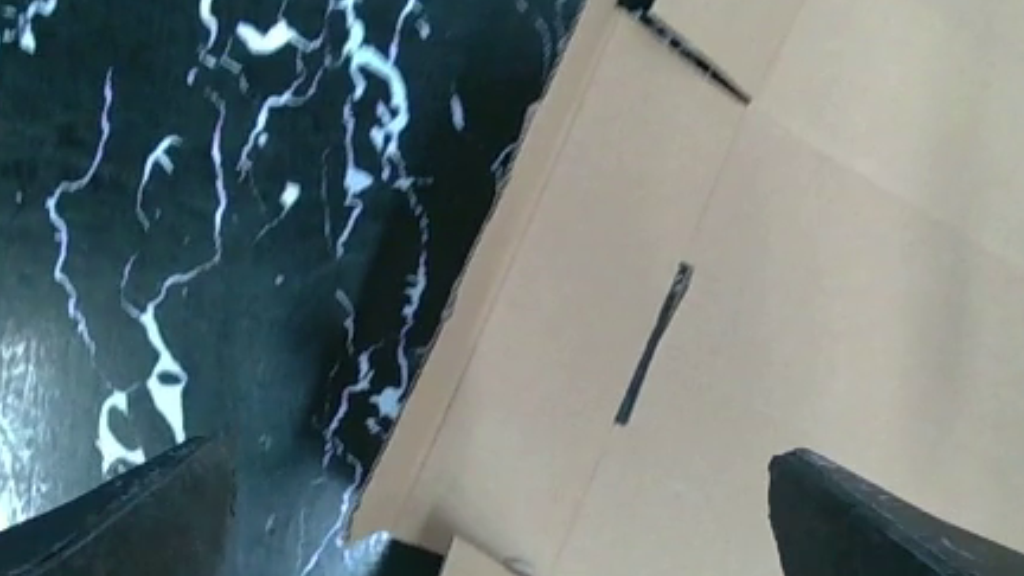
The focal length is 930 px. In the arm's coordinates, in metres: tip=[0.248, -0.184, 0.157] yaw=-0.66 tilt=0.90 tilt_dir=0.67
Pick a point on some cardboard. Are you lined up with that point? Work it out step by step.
Cardboard: pixel (970, 221)
Going straight down, the gripper lands at: (375, 408)
Error right in the picture: about 0.225 m
Error up in the picture: about 0.069 m
Picture right, in the arm's axes = (cos(yaw), sin(yaw)) = (cos(-0.66), sin(-0.66)) = (0.790, -0.613)
Picture up, in the arm's axes = (-sin(yaw), cos(yaw)) = (0.613, 0.790)
Move = error right * picture right + error up * picture up = 0.225 * (0.790, -0.613) + 0.069 * (0.613, 0.790) = (0.220, -0.083) m
New position = tip + move = (0.248, -0.184) + (0.220, -0.083) = (0.468, -0.267) m
Length of the move = sqrt(0.220^2 + (-0.083)^2) = 0.235 m
Lined up (within 0.02 m)? 0.235 >= 0.02, so no
